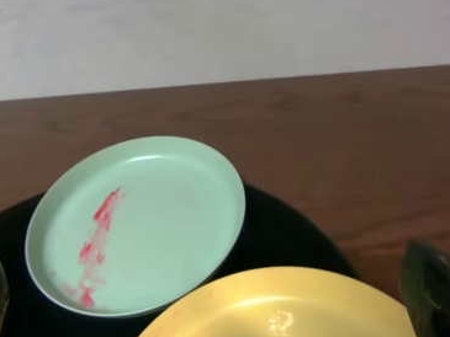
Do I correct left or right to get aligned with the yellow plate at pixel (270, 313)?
right
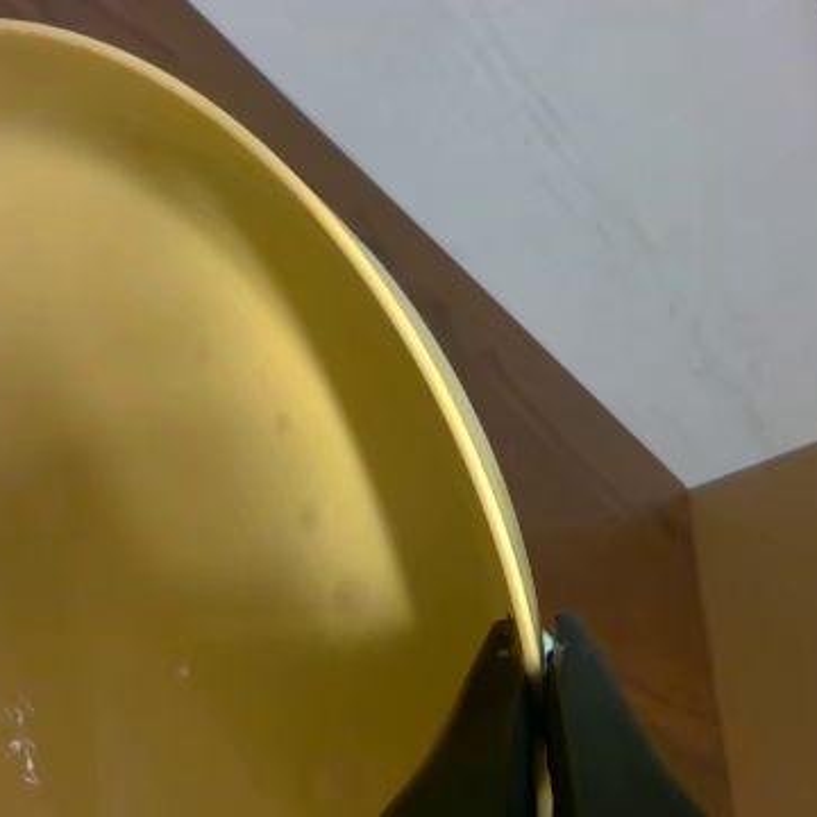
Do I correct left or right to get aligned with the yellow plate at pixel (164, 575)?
left
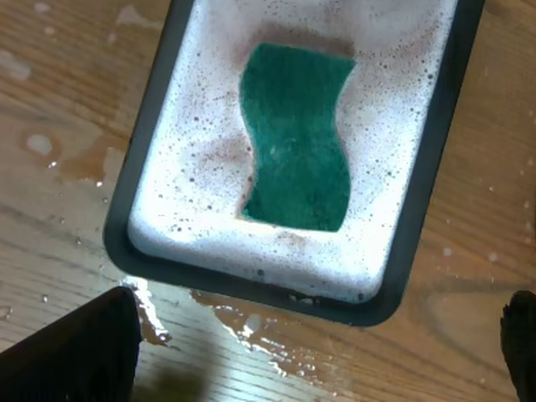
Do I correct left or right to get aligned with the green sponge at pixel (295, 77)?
left
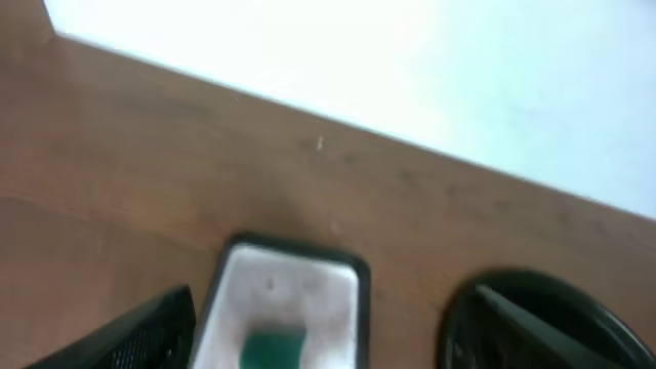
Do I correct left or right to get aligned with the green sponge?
left
